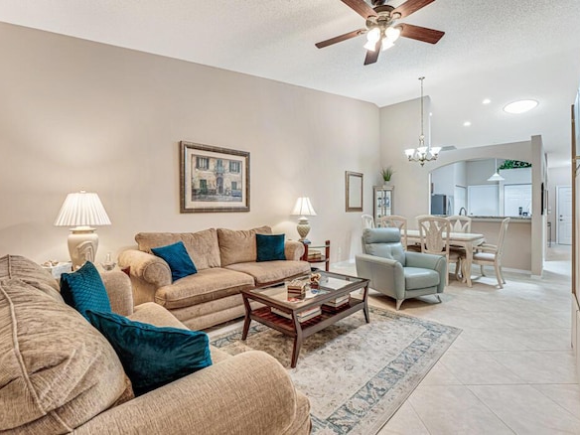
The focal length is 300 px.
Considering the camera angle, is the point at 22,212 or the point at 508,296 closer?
the point at 22,212

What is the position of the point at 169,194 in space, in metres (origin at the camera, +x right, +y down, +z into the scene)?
(-1.46, -0.28, 3.62)

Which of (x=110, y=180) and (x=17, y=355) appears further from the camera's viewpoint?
(x=110, y=180)

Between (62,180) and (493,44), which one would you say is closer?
(62,180)

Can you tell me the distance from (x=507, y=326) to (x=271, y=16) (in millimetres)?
3895

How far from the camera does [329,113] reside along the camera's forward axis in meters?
5.37

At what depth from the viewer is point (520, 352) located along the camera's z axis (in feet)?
7.57

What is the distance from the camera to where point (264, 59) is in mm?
3919

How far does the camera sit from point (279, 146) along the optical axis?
15.4ft

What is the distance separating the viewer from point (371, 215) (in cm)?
622

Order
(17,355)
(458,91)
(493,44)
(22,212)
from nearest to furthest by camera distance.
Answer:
1. (17,355)
2. (22,212)
3. (493,44)
4. (458,91)

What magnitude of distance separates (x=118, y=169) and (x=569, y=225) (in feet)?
38.2

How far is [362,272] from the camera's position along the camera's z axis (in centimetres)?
358

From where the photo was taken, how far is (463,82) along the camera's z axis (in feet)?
16.9

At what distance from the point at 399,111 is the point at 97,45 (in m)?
5.18

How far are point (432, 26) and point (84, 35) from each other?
373 cm

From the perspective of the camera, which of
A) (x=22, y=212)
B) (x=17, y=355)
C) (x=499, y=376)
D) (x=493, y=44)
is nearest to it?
(x=17, y=355)

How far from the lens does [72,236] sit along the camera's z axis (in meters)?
2.76

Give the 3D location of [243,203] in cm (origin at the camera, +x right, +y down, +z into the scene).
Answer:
(-66, -21, 426)

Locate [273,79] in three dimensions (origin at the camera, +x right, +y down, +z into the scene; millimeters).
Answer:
(-247, -2117, 4559)

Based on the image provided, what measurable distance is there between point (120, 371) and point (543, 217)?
666cm

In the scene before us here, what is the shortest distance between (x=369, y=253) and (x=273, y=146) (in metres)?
2.20

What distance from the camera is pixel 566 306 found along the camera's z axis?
3.31m
